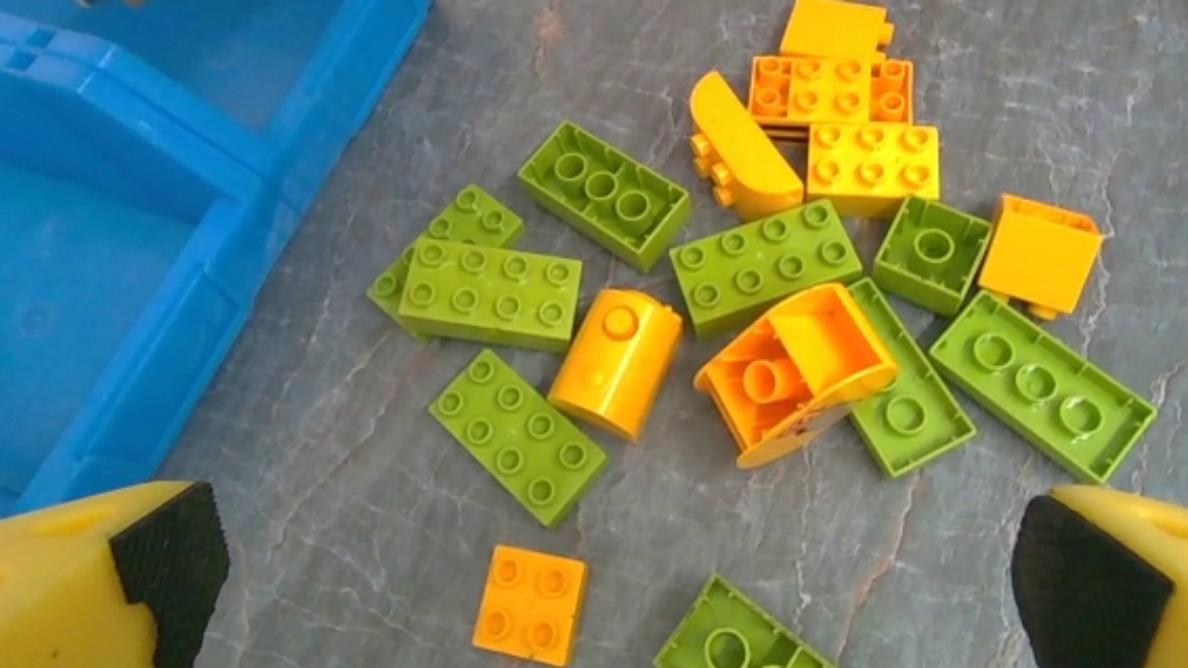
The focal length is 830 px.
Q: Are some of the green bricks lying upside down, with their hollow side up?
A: Yes, some are.
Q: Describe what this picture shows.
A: Green and yellow-orange toy building bricks are scattered on a grey, stone-patterned surface beside a blue plastic container, with two yellow and black gripper fingers at the lower edges.
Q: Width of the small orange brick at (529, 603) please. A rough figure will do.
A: ~3 centimeters
